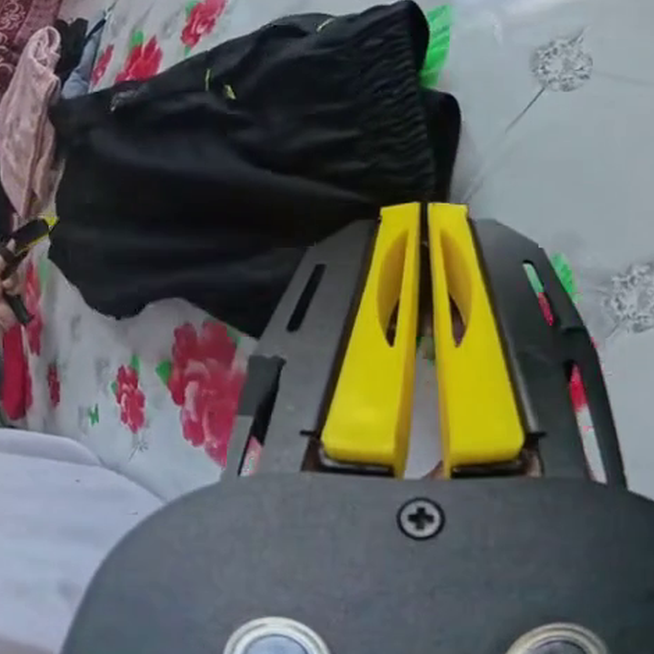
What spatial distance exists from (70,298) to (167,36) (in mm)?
423

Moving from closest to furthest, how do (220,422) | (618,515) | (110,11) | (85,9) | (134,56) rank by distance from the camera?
(618,515), (220,422), (134,56), (110,11), (85,9)

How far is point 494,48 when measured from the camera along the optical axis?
178 millimetres

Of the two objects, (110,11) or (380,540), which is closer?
(380,540)

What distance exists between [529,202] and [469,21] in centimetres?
13.0

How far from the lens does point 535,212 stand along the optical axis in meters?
0.182

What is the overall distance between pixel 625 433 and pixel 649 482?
3.4cm

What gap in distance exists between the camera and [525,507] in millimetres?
50

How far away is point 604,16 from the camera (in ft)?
0.443

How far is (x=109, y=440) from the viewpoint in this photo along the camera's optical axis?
51.7 cm

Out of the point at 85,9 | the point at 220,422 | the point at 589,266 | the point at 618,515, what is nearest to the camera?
the point at 618,515

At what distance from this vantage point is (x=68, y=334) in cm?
59.5

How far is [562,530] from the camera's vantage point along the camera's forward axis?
46 mm

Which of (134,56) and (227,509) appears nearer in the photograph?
(227,509)

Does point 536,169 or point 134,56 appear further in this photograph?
point 134,56

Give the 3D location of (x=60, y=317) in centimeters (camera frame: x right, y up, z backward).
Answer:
(-46.3, -1.2, -61.7)

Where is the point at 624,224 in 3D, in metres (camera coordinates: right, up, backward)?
(0.150, 0.044, -0.156)

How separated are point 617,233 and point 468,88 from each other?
4.89 inches

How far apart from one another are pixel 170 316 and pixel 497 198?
0.329 meters

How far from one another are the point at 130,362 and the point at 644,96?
1.784 feet

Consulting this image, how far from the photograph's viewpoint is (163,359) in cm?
40.9

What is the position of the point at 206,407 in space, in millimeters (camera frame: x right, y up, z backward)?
(-113, -78, -370)

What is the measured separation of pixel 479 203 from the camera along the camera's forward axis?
0.200 meters
